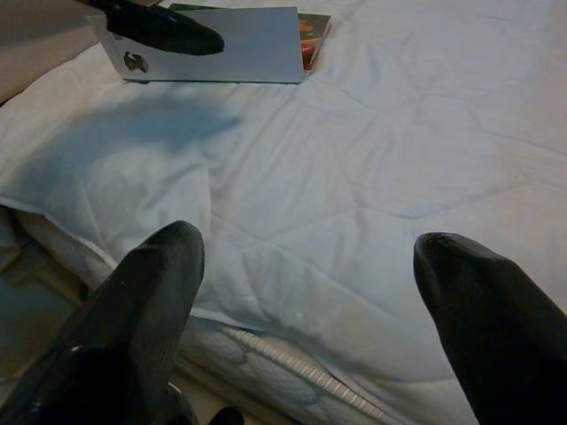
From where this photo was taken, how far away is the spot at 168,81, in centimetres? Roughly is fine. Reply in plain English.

The estimated depth of the spot at 168,81 from the camera is 39 cm.

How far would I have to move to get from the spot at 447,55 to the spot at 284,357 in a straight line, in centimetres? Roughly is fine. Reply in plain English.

distance from the spot at 447,55 to the spot at 284,357 is roughly 30 cm

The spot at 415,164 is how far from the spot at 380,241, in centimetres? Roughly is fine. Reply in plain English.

A string stretched from the spot at 380,241 to the spot at 415,164 would measure 7 cm.

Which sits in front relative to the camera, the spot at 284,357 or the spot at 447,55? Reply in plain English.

Measured from the camera, the closer of the spot at 284,357 and the spot at 447,55 is the spot at 284,357.

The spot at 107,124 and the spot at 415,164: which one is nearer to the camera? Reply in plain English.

Of the spot at 415,164 and the spot at 107,124, the one nearer the lens is the spot at 415,164.

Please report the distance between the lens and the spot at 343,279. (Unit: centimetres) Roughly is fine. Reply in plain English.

The z-distance from the camera to the spot at 343,279 is 23 cm.

